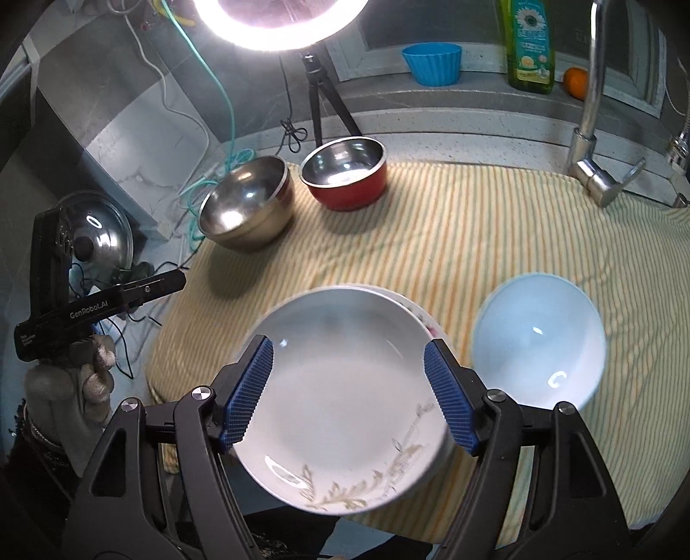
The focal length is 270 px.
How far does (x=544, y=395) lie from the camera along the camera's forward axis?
0.478 feet

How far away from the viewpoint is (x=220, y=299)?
33.3cm

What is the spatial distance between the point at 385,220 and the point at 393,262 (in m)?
0.061

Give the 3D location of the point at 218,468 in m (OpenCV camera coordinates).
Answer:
(-0.031, 0.047, 0.045)

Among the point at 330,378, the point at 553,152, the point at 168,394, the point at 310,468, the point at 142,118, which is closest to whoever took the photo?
the point at 310,468

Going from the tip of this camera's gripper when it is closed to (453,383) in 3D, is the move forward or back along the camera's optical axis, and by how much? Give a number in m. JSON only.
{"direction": "back", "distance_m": 0.047}

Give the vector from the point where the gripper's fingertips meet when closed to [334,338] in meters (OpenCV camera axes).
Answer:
(-0.012, 0.022, 0.102)

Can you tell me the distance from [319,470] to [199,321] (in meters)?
0.260

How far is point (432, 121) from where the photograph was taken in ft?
1.338

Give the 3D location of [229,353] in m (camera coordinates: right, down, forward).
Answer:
(-0.140, 0.096, 0.285)

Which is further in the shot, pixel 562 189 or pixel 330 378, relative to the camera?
pixel 562 189

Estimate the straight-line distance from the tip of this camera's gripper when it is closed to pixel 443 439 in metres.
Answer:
0.091

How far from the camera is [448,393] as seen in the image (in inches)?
3.36

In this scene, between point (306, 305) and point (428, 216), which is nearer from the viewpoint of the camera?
point (306, 305)

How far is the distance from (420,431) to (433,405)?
2.1 cm

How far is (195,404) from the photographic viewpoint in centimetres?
6.4

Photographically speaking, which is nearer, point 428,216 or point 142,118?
point 428,216

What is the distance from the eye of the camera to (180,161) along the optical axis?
536 millimetres

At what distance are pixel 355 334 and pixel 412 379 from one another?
64 millimetres

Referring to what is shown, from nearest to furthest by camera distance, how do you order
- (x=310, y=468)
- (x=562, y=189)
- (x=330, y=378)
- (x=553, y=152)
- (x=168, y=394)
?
(x=310, y=468)
(x=330, y=378)
(x=562, y=189)
(x=168, y=394)
(x=553, y=152)

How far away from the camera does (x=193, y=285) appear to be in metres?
0.369

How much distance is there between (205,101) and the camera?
50.1 centimetres

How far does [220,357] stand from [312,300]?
6.24 inches

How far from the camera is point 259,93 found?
46.6 cm

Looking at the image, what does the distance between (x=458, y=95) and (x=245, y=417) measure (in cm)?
50.3

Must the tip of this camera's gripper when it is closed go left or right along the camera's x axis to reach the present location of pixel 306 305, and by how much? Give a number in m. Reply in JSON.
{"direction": "left", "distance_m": 0.035}

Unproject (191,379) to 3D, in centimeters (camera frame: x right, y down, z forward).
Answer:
(-20.2, 13.9, 28.4)
